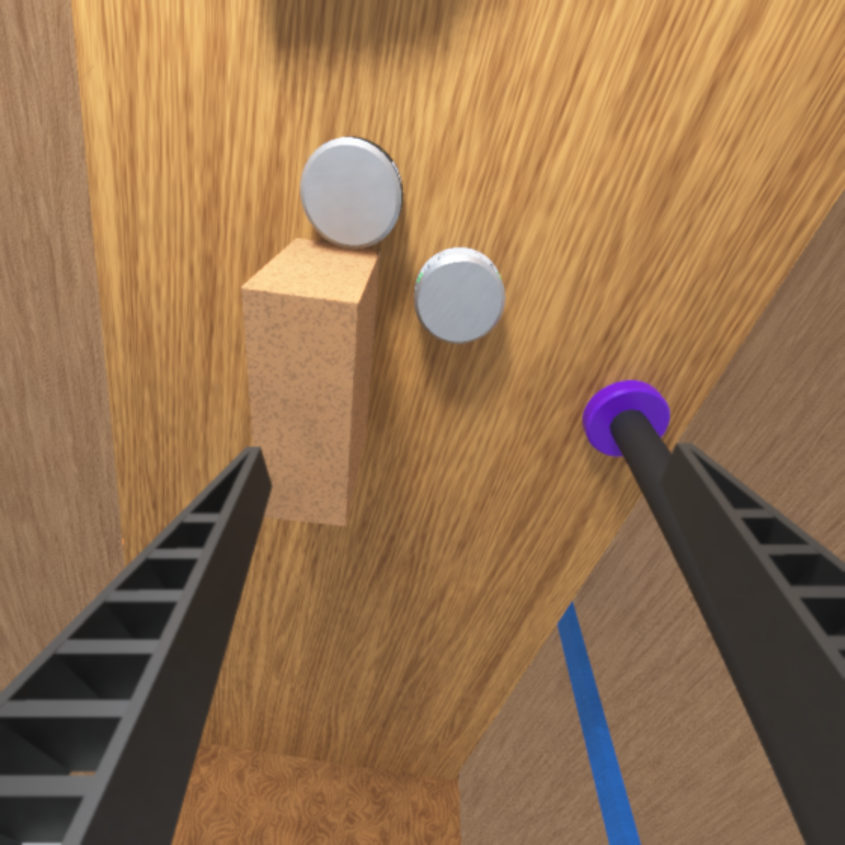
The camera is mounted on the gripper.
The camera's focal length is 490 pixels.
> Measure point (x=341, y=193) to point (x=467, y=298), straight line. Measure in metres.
0.139
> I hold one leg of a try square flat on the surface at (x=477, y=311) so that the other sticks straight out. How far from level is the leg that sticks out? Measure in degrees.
90
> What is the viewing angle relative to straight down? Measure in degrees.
32
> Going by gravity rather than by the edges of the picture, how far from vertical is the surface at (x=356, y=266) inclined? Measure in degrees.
0
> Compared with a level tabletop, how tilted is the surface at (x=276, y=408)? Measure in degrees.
0
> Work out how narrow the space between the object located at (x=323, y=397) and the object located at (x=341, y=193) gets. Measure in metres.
0.004
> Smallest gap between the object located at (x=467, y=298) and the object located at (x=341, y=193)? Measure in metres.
0.045
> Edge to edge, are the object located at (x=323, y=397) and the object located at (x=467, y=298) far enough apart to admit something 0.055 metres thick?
Nope.
